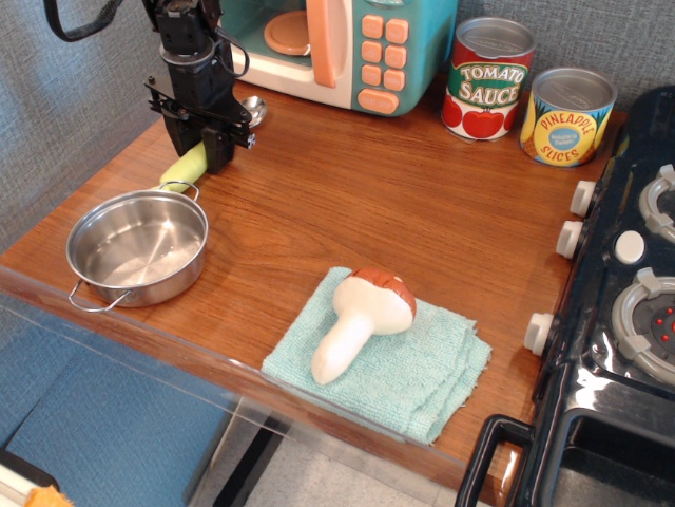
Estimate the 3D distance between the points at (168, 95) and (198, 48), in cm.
6.4
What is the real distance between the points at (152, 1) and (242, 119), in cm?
10.4
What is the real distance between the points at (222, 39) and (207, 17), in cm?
3.8
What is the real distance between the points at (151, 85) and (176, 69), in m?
0.050
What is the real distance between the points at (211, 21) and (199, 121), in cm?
8.9
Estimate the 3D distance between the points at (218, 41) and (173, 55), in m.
0.038
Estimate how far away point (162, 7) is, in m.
0.454
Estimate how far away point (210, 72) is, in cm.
49.6
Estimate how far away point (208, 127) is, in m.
0.527
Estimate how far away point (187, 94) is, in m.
0.502
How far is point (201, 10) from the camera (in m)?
0.467
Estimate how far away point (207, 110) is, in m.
0.505
